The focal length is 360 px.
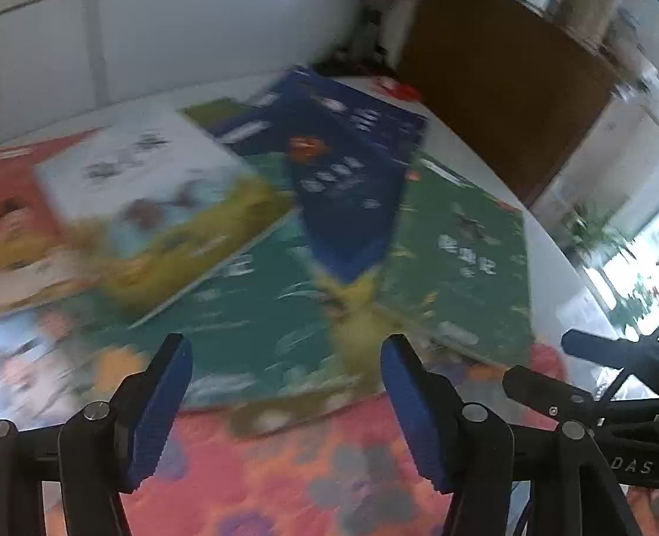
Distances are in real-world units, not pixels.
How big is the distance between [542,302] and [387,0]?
0.48 metres

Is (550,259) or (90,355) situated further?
(550,259)

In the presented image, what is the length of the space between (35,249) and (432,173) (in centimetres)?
40.6

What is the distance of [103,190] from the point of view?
27.0 cm

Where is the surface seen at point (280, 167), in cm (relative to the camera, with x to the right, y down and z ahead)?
(-4.5, -9.6, 33.2)

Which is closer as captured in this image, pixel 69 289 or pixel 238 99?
pixel 69 289

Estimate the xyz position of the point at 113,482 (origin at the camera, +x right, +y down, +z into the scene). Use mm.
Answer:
(-41, 44, 53)

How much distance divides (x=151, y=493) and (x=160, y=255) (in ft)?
0.57

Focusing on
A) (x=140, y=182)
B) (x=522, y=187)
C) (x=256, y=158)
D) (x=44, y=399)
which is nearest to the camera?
(x=44, y=399)

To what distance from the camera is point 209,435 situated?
21.1cm

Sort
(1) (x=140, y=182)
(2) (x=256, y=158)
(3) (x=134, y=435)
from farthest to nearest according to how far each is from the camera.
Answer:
(2) (x=256, y=158) → (1) (x=140, y=182) → (3) (x=134, y=435)

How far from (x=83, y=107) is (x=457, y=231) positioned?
1.549 feet

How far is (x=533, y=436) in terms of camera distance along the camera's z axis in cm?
7.3

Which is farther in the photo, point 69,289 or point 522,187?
point 522,187

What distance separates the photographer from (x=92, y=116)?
0.35m

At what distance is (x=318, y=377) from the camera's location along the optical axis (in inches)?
9.27

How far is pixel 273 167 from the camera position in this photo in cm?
32.7

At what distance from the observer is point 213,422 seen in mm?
216

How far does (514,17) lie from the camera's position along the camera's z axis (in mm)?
379

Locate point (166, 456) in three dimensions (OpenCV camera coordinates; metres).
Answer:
(-0.101, 0.125, 0.194)

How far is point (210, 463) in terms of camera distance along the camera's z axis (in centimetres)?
20.0

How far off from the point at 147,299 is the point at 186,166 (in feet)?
0.45

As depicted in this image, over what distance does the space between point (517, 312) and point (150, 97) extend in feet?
1.65
